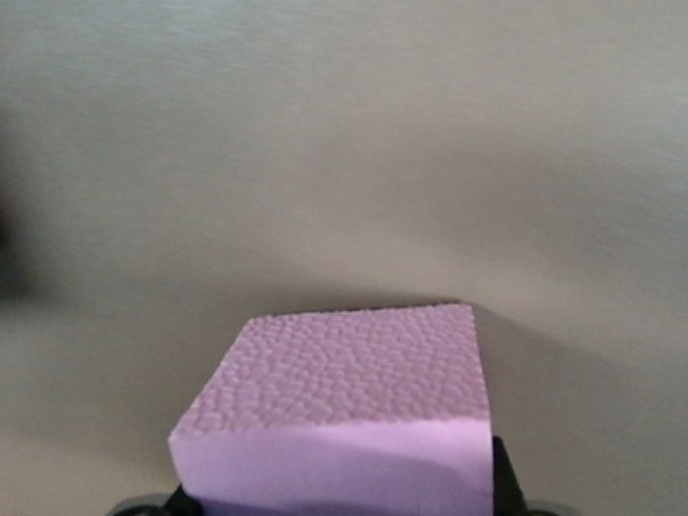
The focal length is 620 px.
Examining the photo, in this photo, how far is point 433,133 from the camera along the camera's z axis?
0.158m

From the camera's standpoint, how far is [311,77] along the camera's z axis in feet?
0.526

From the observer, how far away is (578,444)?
0.173 metres

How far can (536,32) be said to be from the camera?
0.148m

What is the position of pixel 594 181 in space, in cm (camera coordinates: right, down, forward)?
(6.4, -2.0, 15.4)

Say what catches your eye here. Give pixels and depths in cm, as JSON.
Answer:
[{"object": "pink block", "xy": [339, 452], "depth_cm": 11.6}]

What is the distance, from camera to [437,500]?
0.116 metres

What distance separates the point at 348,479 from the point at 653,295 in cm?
9.6

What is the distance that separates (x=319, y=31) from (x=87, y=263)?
94 millimetres

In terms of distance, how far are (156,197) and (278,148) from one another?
0.038 metres

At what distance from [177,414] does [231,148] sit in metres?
0.083

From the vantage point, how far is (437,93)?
156 millimetres

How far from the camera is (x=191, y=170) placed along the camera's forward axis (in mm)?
173

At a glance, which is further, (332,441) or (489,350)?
(489,350)

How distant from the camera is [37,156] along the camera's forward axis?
0.589 ft

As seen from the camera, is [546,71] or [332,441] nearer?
[332,441]

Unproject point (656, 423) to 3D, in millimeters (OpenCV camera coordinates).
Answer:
(88, 47, 167)
